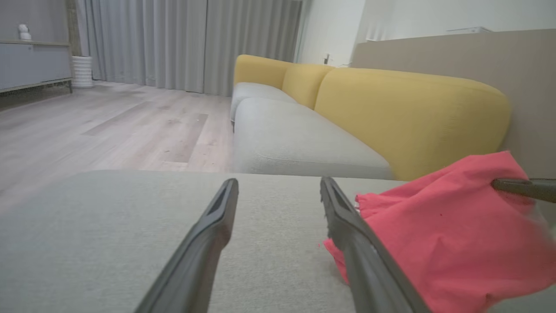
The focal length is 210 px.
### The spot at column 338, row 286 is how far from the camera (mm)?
239 millimeters

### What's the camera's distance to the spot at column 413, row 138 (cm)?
77.3 centimeters

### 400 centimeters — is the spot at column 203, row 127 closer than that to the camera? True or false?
true

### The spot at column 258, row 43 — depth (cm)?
341.9 centimeters

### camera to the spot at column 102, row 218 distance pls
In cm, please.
28.2 centimeters

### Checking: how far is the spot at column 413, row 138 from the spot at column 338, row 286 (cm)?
72.7 centimeters

